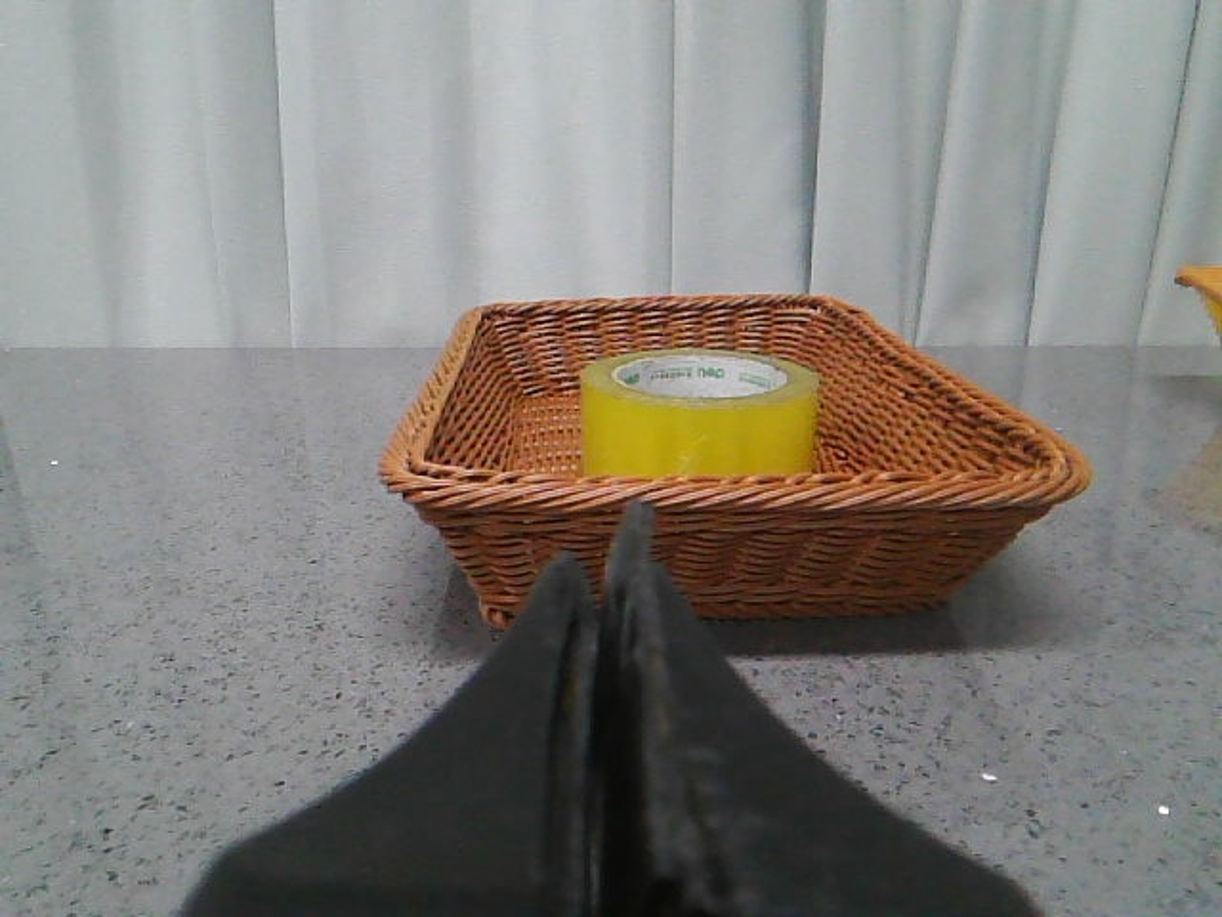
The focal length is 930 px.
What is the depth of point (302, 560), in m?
0.397
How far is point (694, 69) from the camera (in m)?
0.720
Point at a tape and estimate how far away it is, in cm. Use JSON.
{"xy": [663, 411], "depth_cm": 38.9}
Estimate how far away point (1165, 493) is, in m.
0.470
